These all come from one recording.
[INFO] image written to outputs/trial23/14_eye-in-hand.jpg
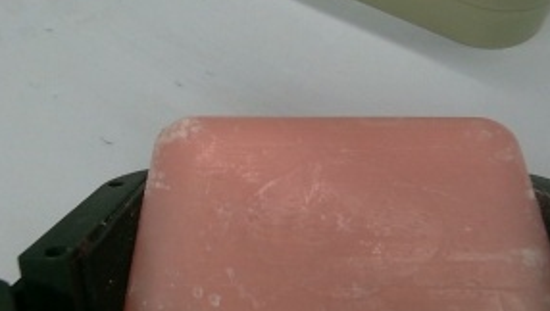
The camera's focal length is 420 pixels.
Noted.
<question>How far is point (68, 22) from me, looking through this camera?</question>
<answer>Somewhere near 0.148 m.</answer>
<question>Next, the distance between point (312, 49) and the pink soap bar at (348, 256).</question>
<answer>Roughly 0.084 m.</answer>
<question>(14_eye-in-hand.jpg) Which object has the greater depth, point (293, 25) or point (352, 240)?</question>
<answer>Point (293, 25), it's more distant.</answer>
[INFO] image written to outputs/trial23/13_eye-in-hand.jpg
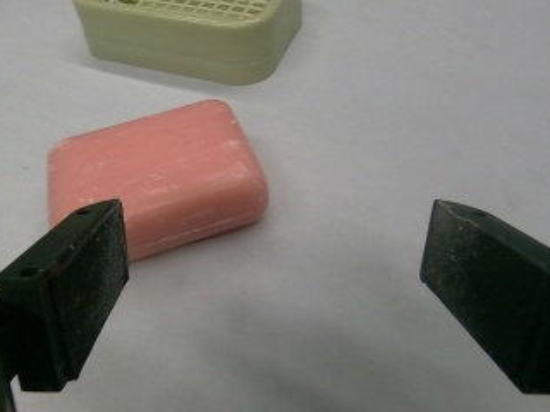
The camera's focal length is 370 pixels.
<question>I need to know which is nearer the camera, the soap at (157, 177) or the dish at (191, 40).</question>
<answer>Closer: the soap</answer>
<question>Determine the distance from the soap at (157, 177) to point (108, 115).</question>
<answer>Close to 0.086 m.</answer>
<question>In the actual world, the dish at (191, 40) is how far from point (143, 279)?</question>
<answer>I get 0.125 m.</answer>
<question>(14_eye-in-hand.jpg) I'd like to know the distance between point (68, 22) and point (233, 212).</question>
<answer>roughly 0.112 m</answer>
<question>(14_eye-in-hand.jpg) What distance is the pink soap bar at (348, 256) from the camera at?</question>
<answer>It's roughly 0.068 m from the lens.</answer>
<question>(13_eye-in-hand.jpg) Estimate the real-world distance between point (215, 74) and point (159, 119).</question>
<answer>It's about 0.068 m.</answer>
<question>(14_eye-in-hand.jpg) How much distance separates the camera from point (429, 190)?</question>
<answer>Somewhere near 0.073 m.</answer>
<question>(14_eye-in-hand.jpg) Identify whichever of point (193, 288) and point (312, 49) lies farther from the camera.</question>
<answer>point (312, 49)</answer>
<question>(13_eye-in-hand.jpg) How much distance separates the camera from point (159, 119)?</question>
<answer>Maybe 0.145 m.</answer>
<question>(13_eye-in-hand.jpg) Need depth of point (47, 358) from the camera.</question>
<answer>0.062 m from the camera.</answer>
